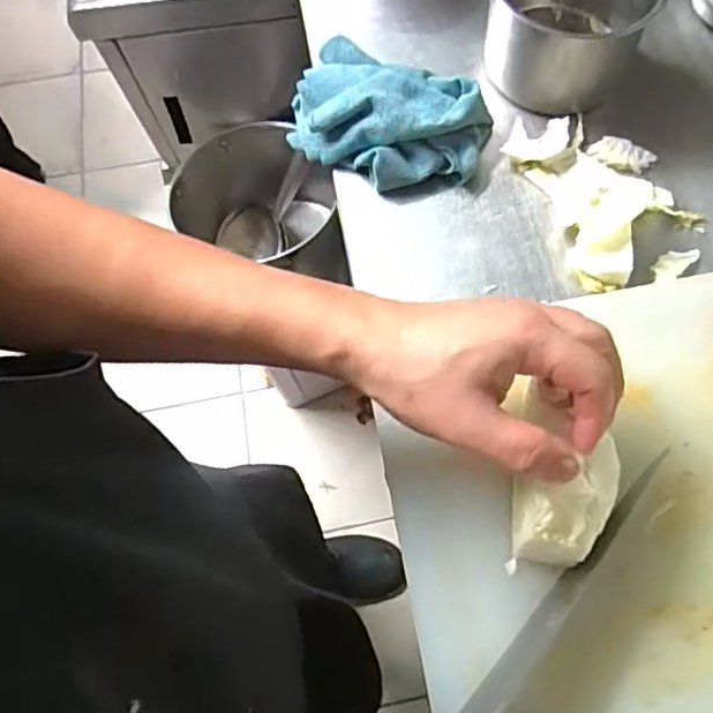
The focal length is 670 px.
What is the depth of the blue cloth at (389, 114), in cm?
51.8
